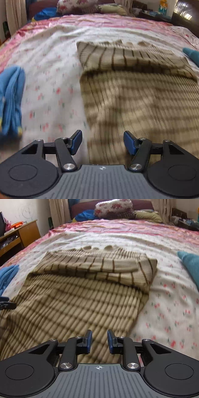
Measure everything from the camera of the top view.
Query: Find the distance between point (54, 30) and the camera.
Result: About 458 mm
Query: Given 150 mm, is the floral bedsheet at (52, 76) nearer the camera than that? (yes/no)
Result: No
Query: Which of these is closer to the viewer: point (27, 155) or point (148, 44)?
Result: Point (27, 155)
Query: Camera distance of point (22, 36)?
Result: About 589 mm
